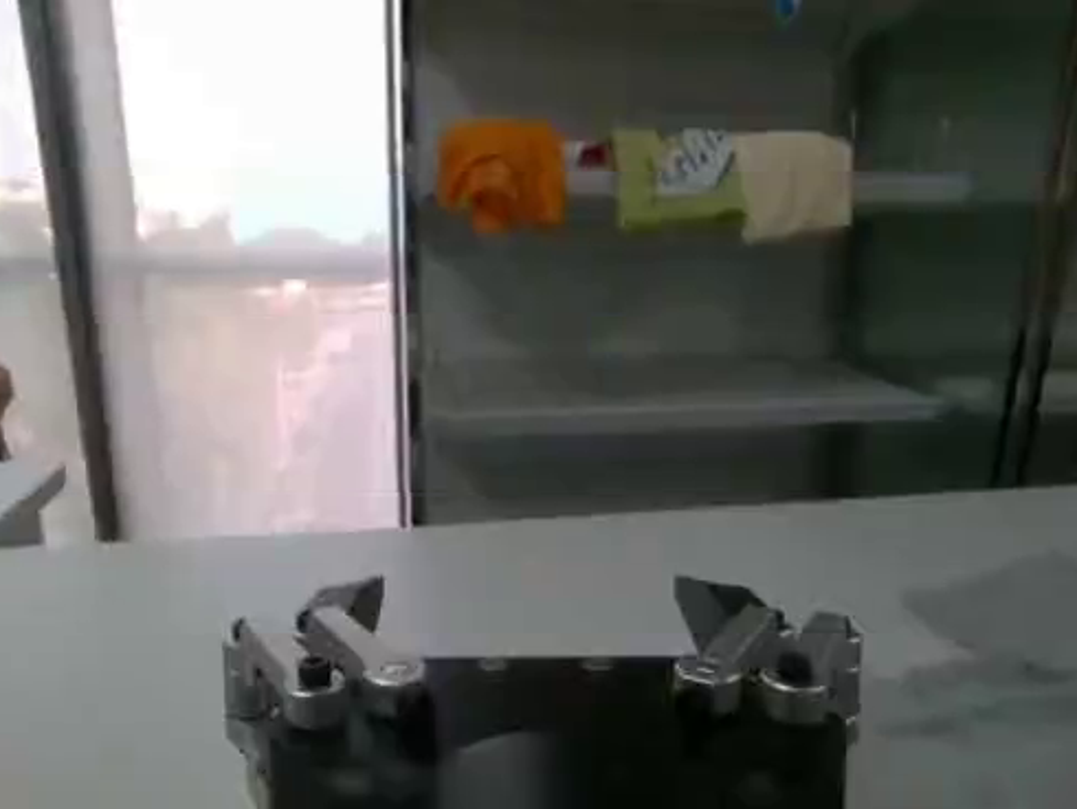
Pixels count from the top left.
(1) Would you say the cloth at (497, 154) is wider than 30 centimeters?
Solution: No.
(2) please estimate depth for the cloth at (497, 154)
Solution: 103 centimeters.
